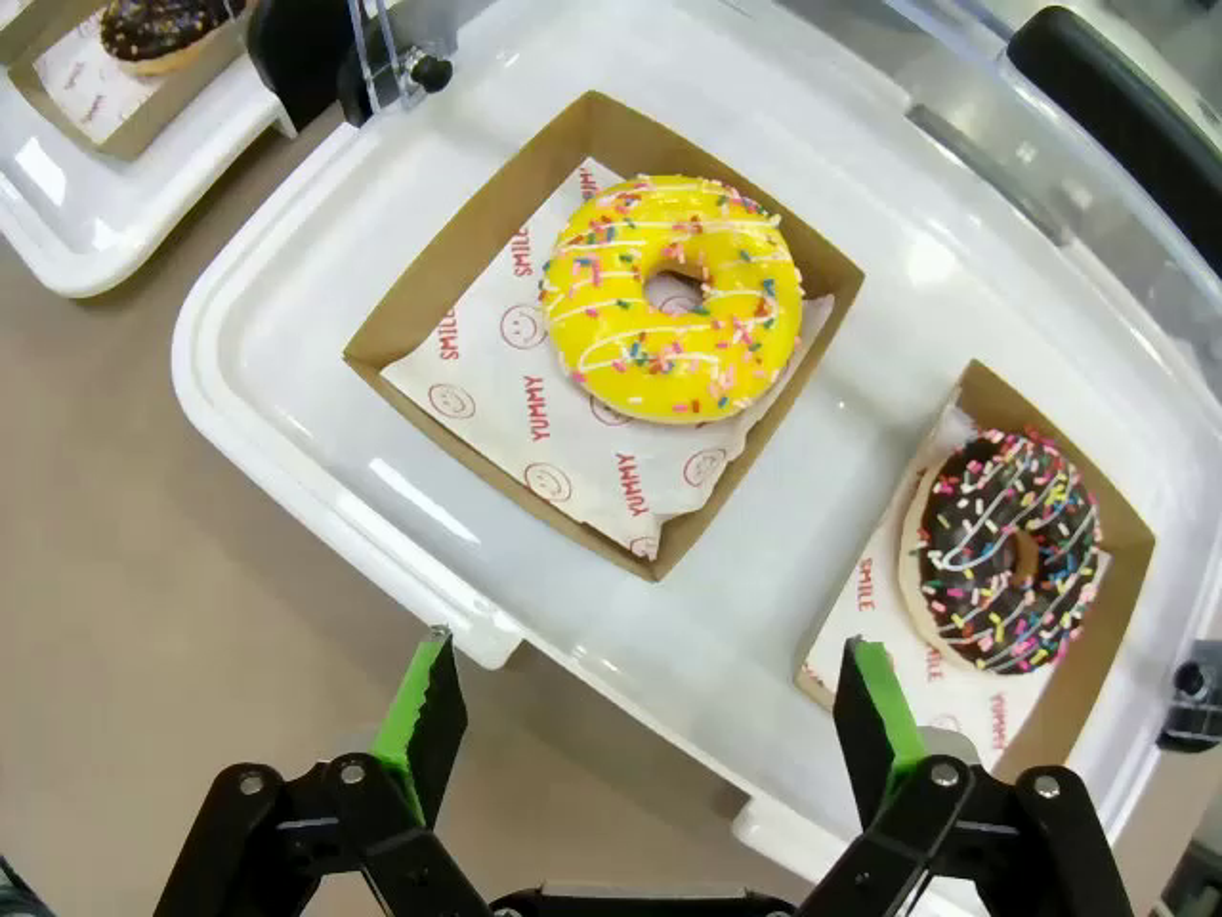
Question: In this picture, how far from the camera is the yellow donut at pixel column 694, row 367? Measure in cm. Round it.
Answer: 23 cm

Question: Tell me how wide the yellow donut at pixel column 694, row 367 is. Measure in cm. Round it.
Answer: 9 cm

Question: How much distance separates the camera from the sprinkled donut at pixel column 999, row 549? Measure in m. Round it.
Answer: 0.22 m

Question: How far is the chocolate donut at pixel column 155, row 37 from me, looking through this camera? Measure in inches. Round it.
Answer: 9 in

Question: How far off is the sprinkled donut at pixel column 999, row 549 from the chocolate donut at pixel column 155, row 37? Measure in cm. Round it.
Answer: 43 cm

